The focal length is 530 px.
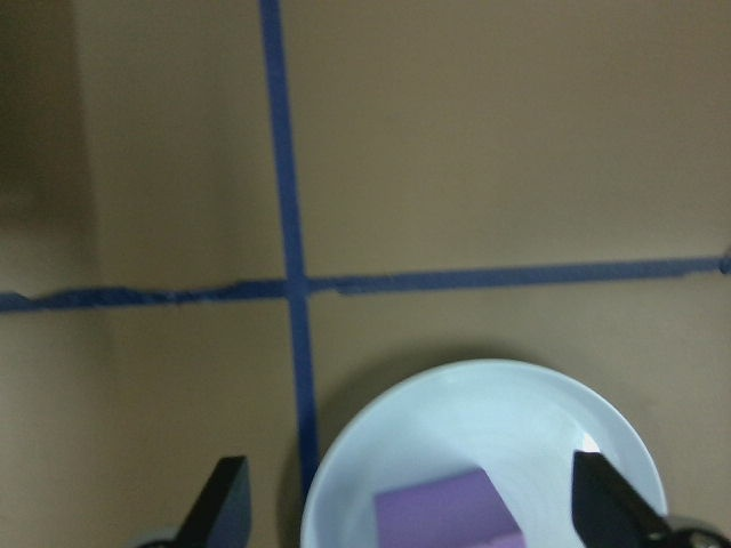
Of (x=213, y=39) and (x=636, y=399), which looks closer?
(x=213, y=39)

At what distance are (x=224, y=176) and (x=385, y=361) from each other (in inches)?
5.38

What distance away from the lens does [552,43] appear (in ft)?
0.957

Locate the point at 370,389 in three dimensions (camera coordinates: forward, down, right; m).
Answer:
(0.305, 0.067, 0.000)

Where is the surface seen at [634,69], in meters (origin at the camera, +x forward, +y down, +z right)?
(0.296, -0.115, 0.148)

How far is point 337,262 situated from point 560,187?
13.4 cm

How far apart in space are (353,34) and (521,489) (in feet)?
0.899

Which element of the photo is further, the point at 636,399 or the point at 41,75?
the point at 636,399

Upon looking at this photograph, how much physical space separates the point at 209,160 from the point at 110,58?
72 mm

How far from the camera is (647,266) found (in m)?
0.316

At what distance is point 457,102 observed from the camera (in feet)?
0.956

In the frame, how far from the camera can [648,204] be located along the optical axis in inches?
11.99

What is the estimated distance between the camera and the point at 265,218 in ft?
0.949

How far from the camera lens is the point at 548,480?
0.310 meters

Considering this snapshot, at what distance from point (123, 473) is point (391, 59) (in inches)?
10.79

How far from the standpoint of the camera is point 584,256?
0.305 m

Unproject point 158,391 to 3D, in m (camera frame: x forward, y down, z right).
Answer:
(0.294, 0.066, -0.118)

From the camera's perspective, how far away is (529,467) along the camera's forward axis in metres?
0.308

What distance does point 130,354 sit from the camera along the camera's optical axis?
291mm

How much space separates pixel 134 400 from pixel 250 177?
0.459 ft
